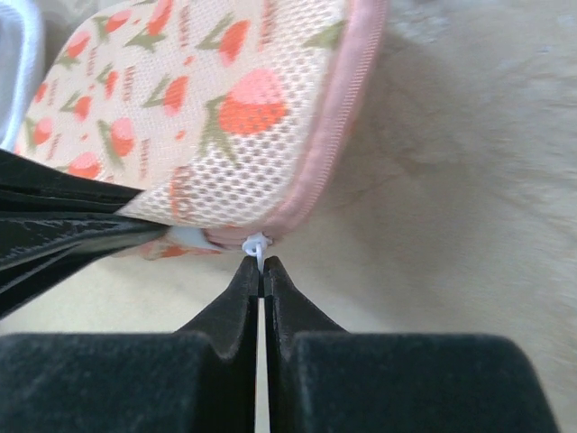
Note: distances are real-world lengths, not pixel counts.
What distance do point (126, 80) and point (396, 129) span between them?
0.144m

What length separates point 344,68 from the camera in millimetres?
110

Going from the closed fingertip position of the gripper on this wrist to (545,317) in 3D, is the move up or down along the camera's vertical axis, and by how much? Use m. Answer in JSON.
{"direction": "down", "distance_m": 0.023}

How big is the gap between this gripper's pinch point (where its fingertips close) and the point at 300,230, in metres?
0.073

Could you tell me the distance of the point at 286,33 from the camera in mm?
122

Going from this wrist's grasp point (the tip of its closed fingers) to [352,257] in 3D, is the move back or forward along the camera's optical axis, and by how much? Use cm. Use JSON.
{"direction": "forward", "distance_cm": 5.4}

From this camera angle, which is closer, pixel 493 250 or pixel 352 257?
pixel 493 250

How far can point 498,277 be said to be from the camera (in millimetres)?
170

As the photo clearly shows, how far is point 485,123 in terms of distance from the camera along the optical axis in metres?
0.180

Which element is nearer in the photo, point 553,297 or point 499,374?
point 499,374

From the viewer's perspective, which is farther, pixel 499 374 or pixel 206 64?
pixel 206 64

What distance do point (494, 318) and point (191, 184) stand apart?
0.454ft

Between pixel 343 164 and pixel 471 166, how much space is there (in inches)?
2.41

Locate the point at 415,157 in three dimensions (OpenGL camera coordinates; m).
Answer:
(0.061, 0.029, -0.193)

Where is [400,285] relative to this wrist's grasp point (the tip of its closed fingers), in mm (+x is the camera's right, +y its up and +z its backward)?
(64, -15, -41)

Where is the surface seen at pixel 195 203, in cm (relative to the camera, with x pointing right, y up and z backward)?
(-3.0, 0.4, -12.2)

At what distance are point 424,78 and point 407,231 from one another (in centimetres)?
7.5

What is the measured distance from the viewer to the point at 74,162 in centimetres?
20.3

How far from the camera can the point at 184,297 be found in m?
0.256

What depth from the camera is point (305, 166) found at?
0.374ft

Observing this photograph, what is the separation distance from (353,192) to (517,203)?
0.073 meters

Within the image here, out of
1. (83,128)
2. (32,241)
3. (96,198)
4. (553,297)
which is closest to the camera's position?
(32,241)

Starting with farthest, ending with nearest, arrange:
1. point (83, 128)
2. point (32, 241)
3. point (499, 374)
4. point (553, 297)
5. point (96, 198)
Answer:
point (83, 128) > point (553, 297) > point (96, 198) > point (32, 241) > point (499, 374)

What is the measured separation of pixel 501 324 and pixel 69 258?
175mm

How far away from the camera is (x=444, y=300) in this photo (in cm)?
17.9

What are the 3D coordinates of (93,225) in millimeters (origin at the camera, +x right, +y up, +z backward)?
(-62, -3, -119)

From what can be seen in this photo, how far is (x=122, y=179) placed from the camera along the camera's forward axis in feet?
0.582
